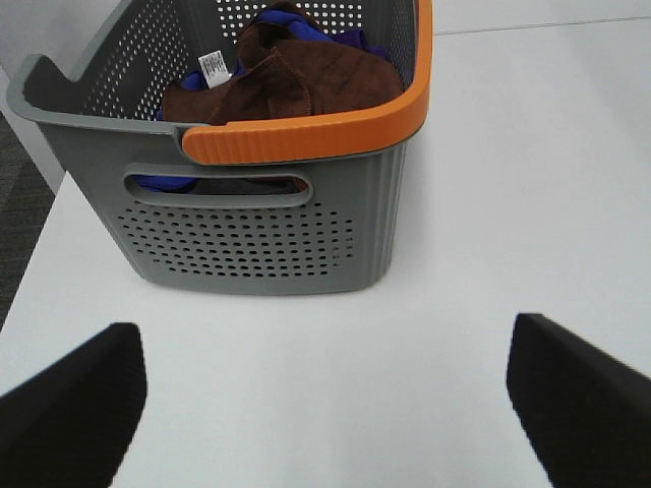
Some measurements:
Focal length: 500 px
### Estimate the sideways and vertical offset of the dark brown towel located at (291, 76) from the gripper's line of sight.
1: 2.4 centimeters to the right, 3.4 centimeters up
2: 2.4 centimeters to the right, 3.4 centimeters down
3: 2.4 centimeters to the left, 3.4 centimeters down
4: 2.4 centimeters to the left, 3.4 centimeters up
4

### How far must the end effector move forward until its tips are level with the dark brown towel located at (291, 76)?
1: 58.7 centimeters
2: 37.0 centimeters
2

